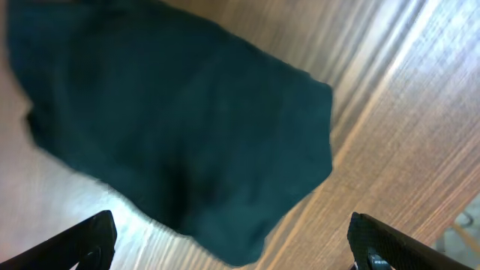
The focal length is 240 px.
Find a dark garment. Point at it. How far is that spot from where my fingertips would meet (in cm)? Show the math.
Where the fingertips would meet: at (237, 223), depth ≈ 9.5 cm
Dark garment: at (172, 112), depth ≈ 16.5 cm
Forward = object depth − fingertip depth = 16.5 − 9.5 = 7.0 cm
Right of the fingertips ≈ -4.4 cm
Down from the fingertips ≈ -4.9 cm
Straight-line distance = √(forward² + right² + down²) = √(7.0² + (-4.4)² + (-4.9)²) = 9.6 cm
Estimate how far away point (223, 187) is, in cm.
17.5
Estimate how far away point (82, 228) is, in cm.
7.5
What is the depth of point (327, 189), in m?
0.24
